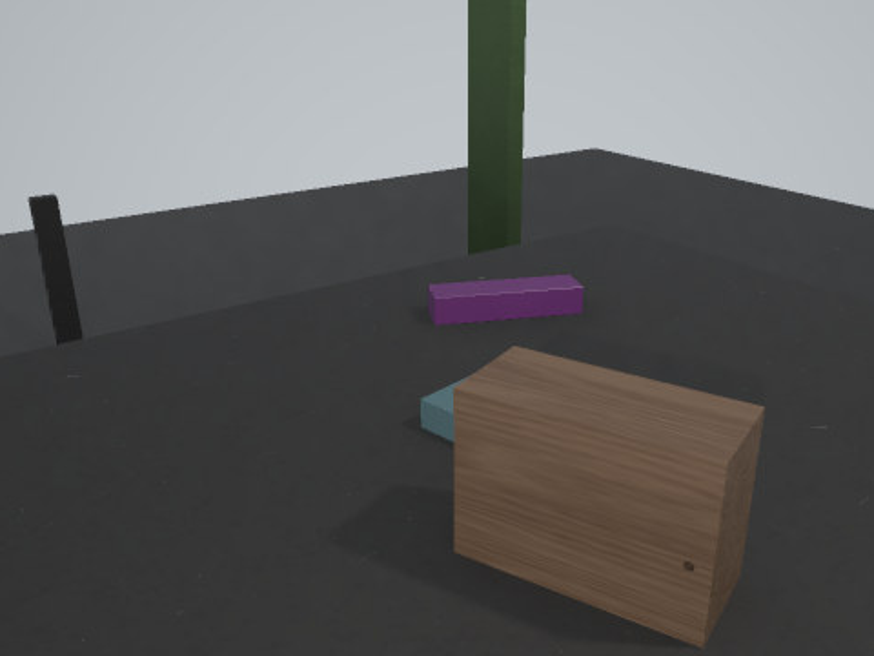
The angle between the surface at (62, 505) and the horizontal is 0°.
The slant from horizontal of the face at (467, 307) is 90°.
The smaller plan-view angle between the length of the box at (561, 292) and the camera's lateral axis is 11°.
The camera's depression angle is 22°.
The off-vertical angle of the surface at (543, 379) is 90°.
